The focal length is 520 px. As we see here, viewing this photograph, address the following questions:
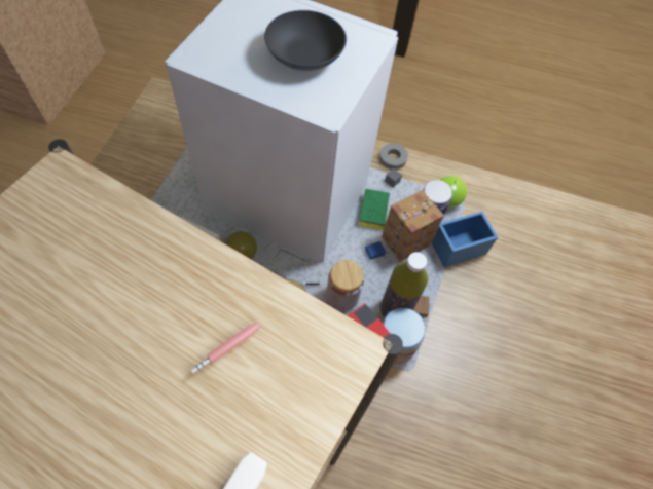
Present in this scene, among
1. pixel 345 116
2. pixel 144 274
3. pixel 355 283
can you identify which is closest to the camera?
pixel 144 274

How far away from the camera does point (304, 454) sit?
330 millimetres

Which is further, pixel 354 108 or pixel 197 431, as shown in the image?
pixel 354 108

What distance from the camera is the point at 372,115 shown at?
93.5cm

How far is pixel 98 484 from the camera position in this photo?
12.39 inches

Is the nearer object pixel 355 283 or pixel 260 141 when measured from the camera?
pixel 260 141

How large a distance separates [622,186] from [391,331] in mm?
1734

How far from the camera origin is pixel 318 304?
38.1 cm

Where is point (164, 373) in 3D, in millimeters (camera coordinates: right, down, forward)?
(-109, 86, 350)

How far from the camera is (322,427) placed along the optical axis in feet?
1.111

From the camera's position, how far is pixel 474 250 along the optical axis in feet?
3.570

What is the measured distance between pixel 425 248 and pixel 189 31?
192.3 centimetres

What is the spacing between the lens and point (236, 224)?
1.134 metres

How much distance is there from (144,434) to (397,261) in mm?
834

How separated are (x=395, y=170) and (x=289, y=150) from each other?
0.431 metres

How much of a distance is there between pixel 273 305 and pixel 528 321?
2.728 feet

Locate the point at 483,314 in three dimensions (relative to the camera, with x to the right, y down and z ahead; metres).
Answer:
(0.322, 0.144, 1.069)

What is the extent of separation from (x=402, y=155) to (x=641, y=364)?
2.178 feet

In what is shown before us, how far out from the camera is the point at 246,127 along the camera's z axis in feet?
2.740

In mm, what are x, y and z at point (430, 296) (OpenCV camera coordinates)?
(215, 108, 1080)

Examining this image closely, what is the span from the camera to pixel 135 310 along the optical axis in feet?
1.215

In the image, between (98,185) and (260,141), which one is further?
(260,141)

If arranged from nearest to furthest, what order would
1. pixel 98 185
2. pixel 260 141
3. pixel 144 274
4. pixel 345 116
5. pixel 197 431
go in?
pixel 197 431, pixel 144 274, pixel 98 185, pixel 345 116, pixel 260 141
